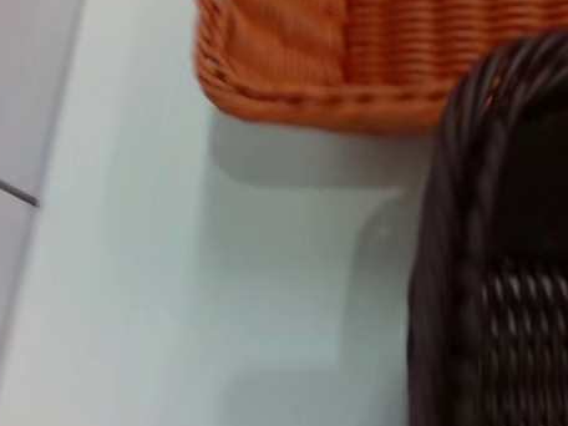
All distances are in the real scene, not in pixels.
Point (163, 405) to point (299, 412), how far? about 7.5 centimetres
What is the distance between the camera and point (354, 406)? about 36.0 centimetres
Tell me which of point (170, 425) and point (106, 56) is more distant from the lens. point (106, 56)
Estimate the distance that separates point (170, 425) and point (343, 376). about 9.5 centimetres
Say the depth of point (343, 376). about 36.6 centimetres
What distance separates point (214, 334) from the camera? about 39.6 centimetres
